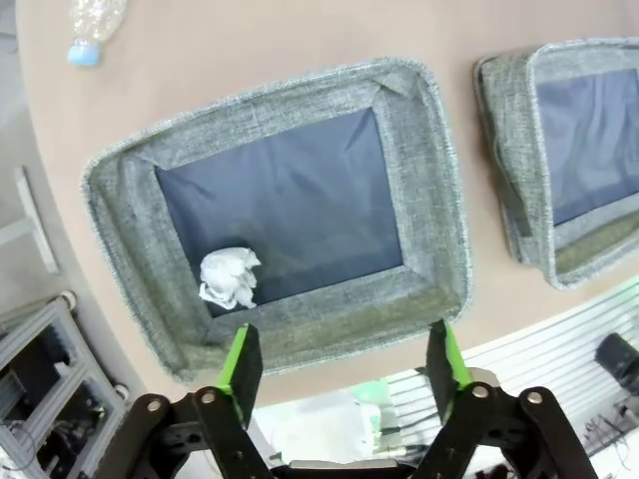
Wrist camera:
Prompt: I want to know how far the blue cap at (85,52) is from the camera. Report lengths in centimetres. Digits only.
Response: 24.9

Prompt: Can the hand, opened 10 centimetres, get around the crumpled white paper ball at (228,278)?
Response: yes

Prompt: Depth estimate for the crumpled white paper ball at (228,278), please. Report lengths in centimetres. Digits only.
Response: 31.8

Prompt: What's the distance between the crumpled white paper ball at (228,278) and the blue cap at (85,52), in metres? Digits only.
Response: 0.259

